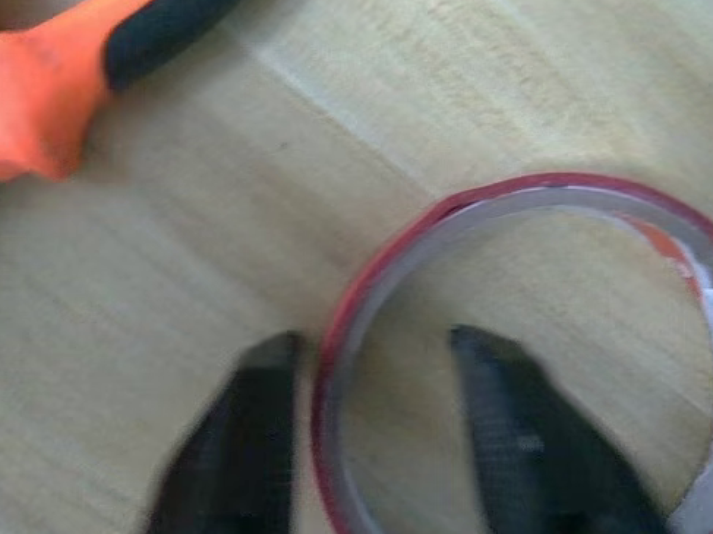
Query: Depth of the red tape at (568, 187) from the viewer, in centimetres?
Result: It's roughly 11.0 centimetres from the lens.
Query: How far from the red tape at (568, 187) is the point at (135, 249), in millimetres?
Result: roughly 82 millimetres
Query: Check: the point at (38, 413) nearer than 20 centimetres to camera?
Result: yes
